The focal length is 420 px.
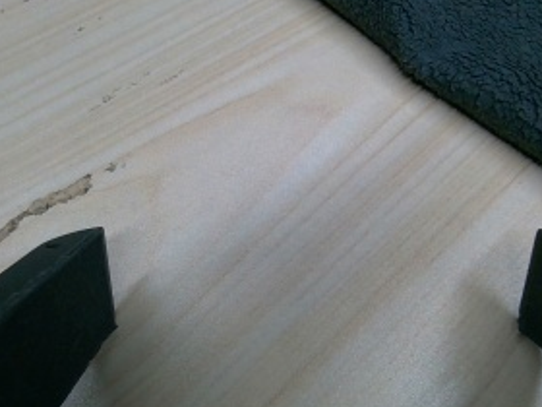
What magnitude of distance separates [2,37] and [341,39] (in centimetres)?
11.2

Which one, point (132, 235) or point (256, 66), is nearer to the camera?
point (132, 235)

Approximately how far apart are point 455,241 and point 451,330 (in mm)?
23

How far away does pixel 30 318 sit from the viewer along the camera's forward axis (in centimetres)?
6.1

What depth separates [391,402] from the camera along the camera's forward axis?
0.088 meters

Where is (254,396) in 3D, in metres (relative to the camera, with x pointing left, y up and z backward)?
(0.004, -0.042, -0.089)

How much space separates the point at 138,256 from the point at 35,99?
0.208 ft

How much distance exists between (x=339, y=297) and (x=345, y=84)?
6.7 centimetres

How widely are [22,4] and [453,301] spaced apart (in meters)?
0.168

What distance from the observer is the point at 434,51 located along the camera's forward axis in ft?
0.418

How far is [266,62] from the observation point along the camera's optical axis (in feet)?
0.442

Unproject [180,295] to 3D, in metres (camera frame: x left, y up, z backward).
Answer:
(0.021, -0.022, -0.100)

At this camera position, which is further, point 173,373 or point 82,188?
point 82,188

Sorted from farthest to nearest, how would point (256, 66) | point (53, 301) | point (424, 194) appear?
point (256, 66), point (424, 194), point (53, 301)

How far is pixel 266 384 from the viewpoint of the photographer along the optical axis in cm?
9.0

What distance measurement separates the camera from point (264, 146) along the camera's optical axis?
11.9 centimetres

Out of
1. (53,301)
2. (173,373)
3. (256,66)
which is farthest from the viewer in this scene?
(256,66)

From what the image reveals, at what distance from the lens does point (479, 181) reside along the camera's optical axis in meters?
0.114

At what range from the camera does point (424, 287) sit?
10.0 centimetres

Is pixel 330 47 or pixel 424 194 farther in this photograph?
pixel 330 47

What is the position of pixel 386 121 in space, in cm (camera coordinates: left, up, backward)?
(-3.4, 2.4, -12.3)

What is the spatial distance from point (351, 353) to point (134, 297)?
0.052 meters

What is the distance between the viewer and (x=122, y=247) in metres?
0.106
